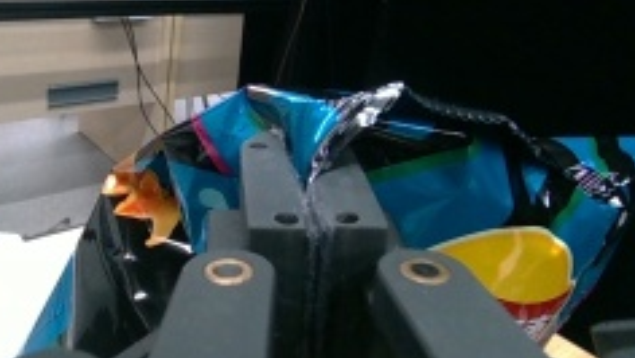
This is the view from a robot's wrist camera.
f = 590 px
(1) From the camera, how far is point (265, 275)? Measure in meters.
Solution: around 0.071 meters
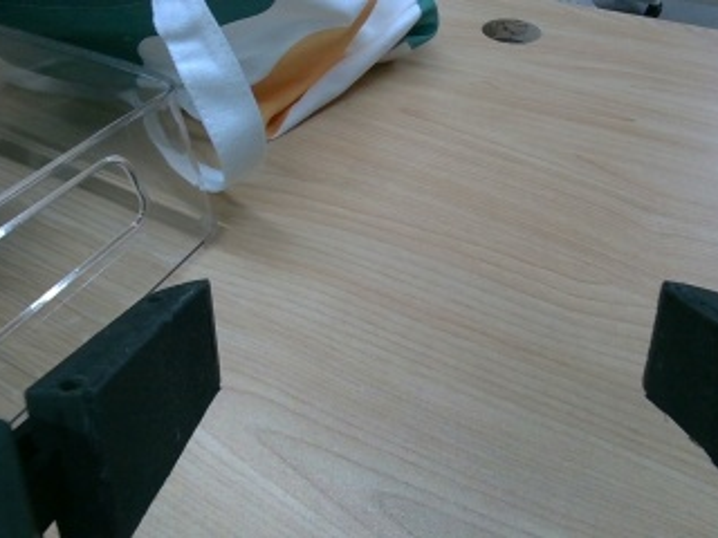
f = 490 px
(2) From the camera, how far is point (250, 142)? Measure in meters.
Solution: around 0.214 meters
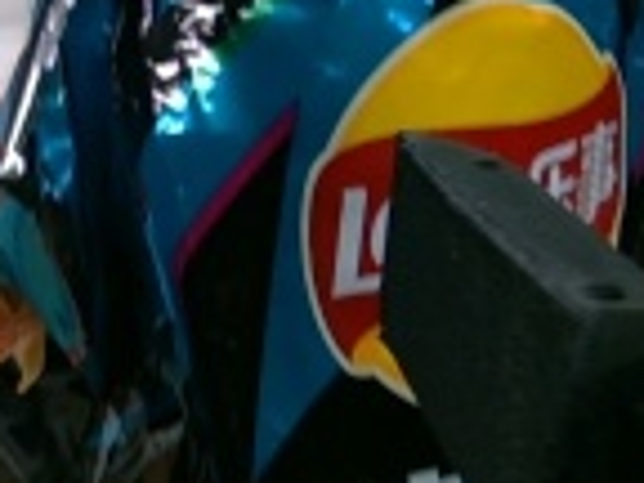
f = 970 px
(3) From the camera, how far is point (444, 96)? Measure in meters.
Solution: around 0.131 meters
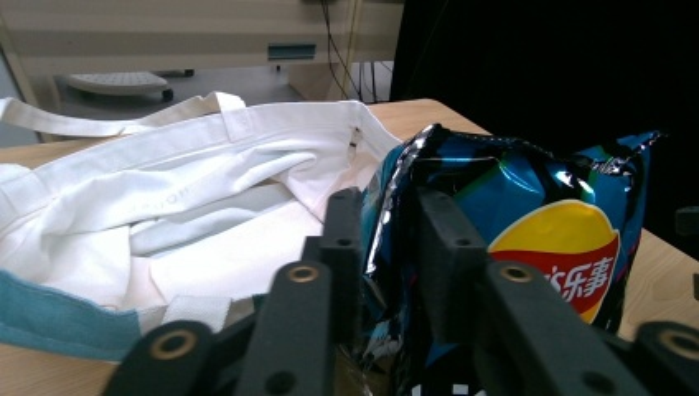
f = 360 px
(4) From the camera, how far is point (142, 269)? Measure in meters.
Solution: around 0.276 meters
